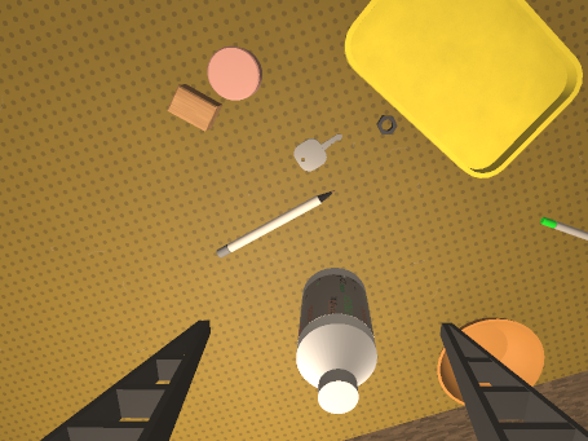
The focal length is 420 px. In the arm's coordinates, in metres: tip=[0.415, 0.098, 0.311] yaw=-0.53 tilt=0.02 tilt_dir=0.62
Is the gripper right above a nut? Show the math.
Nut: at (387, 131)
Going straight down, the gripper lands at: (325, 149)
Offset right in the image: about 0.056 m
Offset up in the image: about 0.020 m
Image right, in the arm's axes = (cos(yaw), sin(yaw)) = (cos(-0.53), sin(-0.53)) = (0.863, -0.506)
Image up, in the arm's axes = (-sin(yaw), cos(yaw)) = (0.506, 0.863)
Move = offset right * image right + offset up * image up = 0.056 * (0.863, -0.506) + 0.020 * (0.506, 0.863) = (0.058, -0.011) m
New position = tip + move = (0.415, 0.098) + (0.058, -0.011) = (0.473, 0.087) m
Length of the move = sqrt(0.058^2 + (-0.011)^2) = 0.059 m
Lined up (within 0.02 m)? 0.059 >= 0.02, so no
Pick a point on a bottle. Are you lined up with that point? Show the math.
Bottle: at (335, 338)
Going straight down, the gripper lands at: (325, 149)
Offset right in the image: about 0.010 m
Offset up in the image: about -0.130 m
Image right, in the arm's axes = (cos(yaw), sin(yaw)) = (cos(-0.53), sin(-0.53)) = (0.863, -0.506)
Image up, in the arm's axes = (-sin(yaw), cos(yaw)) = (0.506, 0.863)
Move = offset right * image right + offset up * image up = 0.010 * (0.863, -0.506) + (-0.130) * (0.506, 0.863) = (-0.057, -0.117) m
New position = tip + move = (0.415, 0.098) + (-0.057, -0.117) = (0.358, -0.019) m
Length of the move = sqrt((-0.057)^2 + (-0.117)^2) = 0.130 m
Lined up (within 0.02 m)? 0.130 >= 0.02, so no
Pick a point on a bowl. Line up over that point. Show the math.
Bowl: at (503, 345)
Going straight down, the gripper lands at: (325, 149)
Offset right in the image: about 0.201 m
Offset up in the image: about -0.214 m
Image right, in the arm's axes = (cos(yaw), sin(yaw)) = (cos(-0.53), sin(-0.53)) = (0.863, -0.506)
Image up, in the arm's axes = (-sin(yaw), cos(yaw)) = (0.506, 0.863)
Move = offset right * image right + offset up * image up = 0.201 * (0.863, -0.506) + (-0.214) * (0.506, 0.863) = (0.065, -0.286) m
New position = tip + move = (0.415, 0.098) + (0.065, -0.286) = (0.480, -0.188) m
Length of the move = sqrt(0.065^2 + (-0.286)^2) = 0.293 m
Lined up before moving (within 0.02 m)? 0.293 >= 0.02, so no
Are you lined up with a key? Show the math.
Key: at (313, 153)
Going straight down, the gripper lands at: (325, 149)
Offset right in the image: about -0.011 m
Offset up in the image: about -0.003 m
Image right, in the arm's axes = (cos(yaw), sin(yaw)) = (cos(-0.53), sin(-0.53)) = (0.863, -0.506)
Image up, in the arm's axes = (-sin(yaw), cos(yaw)) = (0.506, 0.863)
Move = offset right * image right + offset up * image up = -0.011 * (0.863, -0.506) + (-0.003) * (0.506, 0.863) = (-0.011, 0.003) m
New position = tip + move = (0.415, 0.098) + (-0.011, 0.003) = (0.404, 0.101) m
Length of the move = sqrt((-0.011)^2 + 0.003^2) = 0.011 m
Lined up (within 0.02 m)? 0.011 < 0.02, so yes
